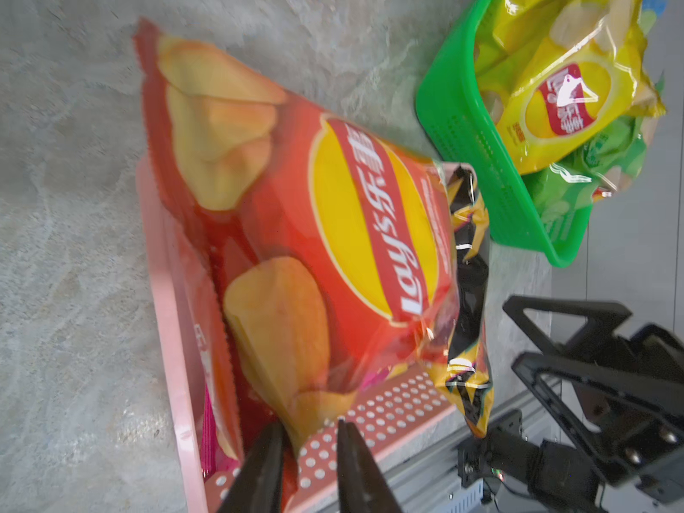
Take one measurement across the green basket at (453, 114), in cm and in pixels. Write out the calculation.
True size ≈ 32.4 cm
Edge pixels: (445, 40), (554, 265)
Size in the image = √((554 - 445)² + (265 - 40)²) = 250 px
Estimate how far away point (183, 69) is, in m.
0.090
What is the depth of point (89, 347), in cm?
21.4
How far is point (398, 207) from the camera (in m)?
0.148
